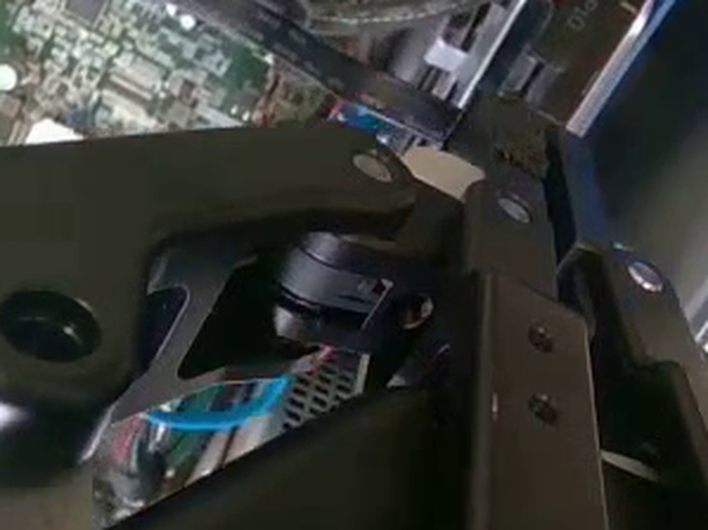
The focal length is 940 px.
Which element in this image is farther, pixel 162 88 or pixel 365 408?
pixel 162 88

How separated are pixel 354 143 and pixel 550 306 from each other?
0.109 feet

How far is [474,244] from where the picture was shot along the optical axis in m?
0.108

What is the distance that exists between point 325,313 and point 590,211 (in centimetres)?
4.5

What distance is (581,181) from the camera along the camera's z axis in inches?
5.47

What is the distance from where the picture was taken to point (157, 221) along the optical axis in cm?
8.8

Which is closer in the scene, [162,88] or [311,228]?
[311,228]

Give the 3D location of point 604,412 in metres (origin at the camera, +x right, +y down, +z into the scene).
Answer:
(0.028, 0.017, 0.105)

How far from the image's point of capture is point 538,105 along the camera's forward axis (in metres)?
0.186

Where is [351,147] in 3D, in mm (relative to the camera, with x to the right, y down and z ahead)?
(0, -14, 114)

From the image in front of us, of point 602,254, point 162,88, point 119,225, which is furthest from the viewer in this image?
point 162,88

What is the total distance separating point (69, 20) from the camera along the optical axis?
32.0cm

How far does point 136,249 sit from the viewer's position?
84mm

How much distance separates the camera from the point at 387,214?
107mm

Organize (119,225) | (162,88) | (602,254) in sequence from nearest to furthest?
1. (119,225)
2. (602,254)
3. (162,88)

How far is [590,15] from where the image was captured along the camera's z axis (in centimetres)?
17.6

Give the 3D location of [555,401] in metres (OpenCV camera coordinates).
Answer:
(0.018, 0.012, 0.084)

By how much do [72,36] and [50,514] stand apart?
0.276m

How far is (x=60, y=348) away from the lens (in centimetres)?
7.7

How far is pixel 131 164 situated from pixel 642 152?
213 mm

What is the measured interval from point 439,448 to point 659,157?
0.202 meters

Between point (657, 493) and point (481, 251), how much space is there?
0.033 metres
